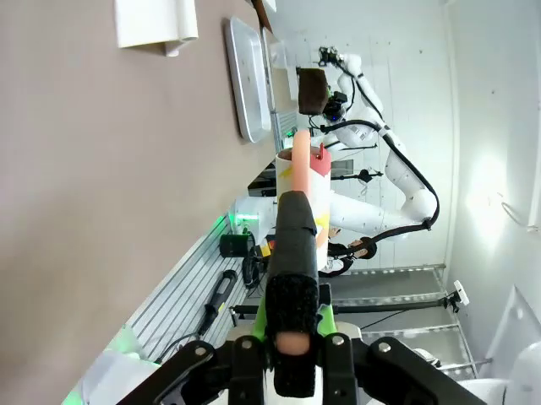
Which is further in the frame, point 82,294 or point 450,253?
point 450,253

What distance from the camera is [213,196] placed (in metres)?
0.626

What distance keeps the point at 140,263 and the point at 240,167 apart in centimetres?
46.0

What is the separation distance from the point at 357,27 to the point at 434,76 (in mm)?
1174

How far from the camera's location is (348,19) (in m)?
3.293

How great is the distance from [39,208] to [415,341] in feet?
12.302

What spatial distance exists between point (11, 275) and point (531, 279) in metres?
3.031

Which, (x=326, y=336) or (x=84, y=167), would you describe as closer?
(x=326, y=336)

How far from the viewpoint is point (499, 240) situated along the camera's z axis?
2.510m

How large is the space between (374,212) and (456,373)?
2728mm

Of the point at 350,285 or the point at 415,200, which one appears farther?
the point at 350,285

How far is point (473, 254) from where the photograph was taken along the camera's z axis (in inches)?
124.11

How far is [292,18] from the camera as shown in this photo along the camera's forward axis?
11.312 ft

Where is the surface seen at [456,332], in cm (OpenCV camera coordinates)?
(225.0, 151.9, 302.0)

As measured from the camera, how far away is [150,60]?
408 millimetres

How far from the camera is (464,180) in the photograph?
3368mm

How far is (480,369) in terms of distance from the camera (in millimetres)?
2427

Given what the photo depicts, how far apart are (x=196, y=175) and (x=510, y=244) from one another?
3012 millimetres

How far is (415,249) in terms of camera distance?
4155 mm

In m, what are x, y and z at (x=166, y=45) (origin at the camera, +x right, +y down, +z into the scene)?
(-0.173, -0.269, 0.439)

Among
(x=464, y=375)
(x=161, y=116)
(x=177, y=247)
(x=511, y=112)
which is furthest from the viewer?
(x=464, y=375)

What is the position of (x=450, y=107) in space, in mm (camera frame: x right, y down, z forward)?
(2342, -1294, 3353)

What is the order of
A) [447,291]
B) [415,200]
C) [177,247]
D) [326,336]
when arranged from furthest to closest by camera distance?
[447,291] → [415,200] → [177,247] → [326,336]
